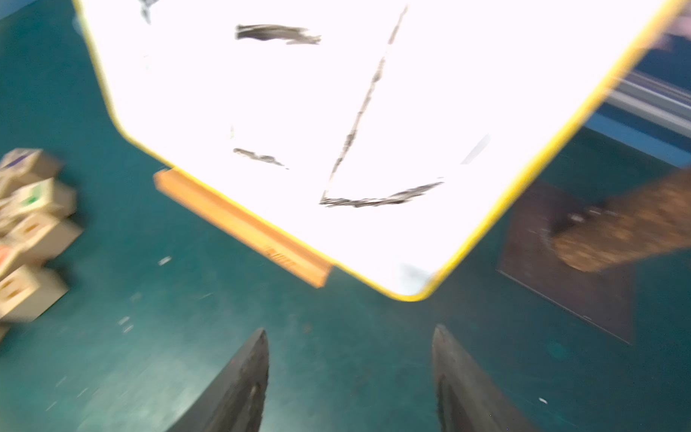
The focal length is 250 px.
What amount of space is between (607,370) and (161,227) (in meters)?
0.50

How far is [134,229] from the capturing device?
28.6 centimetres

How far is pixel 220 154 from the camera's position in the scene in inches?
9.81

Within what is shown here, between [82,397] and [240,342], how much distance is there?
0.452 ft

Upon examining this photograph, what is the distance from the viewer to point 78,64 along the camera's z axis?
380 mm

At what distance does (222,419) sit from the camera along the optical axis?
0.07 meters

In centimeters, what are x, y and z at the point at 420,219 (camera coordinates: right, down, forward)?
(5.5, 0.2, 18.8)

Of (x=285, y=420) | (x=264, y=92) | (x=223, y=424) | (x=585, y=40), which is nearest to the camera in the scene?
(x=223, y=424)

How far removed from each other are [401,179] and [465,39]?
82 mm

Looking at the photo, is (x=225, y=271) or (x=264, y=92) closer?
(x=264, y=92)

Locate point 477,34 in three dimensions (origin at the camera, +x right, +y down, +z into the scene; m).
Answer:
(0.067, -0.086, 0.127)

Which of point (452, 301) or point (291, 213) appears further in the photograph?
point (452, 301)

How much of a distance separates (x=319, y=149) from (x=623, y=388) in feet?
1.23

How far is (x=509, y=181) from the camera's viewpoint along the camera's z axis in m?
0.15

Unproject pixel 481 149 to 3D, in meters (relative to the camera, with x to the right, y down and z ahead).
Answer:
(0.080, -0.037, 0.150)

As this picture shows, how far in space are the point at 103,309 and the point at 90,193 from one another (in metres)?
0.14

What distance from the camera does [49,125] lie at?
331 millimetres

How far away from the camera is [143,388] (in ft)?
0.76

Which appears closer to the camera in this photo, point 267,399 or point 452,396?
point 452,396

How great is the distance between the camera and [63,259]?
26.7 cm

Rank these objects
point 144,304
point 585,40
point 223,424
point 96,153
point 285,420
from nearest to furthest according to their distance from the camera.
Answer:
point 223,424
point 585,40
point 285,420
point 144,304
point 96,153

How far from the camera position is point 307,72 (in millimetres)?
173

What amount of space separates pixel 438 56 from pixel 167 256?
311mm
